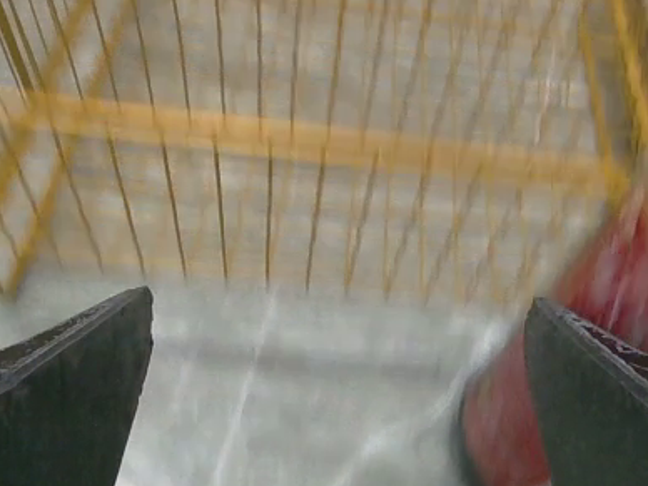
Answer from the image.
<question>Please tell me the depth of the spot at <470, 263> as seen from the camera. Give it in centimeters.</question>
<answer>27.9 cm</answer>
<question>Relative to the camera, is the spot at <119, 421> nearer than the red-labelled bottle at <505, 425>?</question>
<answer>yes</answer>
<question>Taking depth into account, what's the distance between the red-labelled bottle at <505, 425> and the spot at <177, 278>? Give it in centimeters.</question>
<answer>14.2 cm</answer>
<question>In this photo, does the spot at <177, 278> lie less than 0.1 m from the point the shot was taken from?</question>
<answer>no</answer>
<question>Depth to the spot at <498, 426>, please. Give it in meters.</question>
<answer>0.191 m</answer>
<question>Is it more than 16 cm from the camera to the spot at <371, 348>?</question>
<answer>yes</answer>
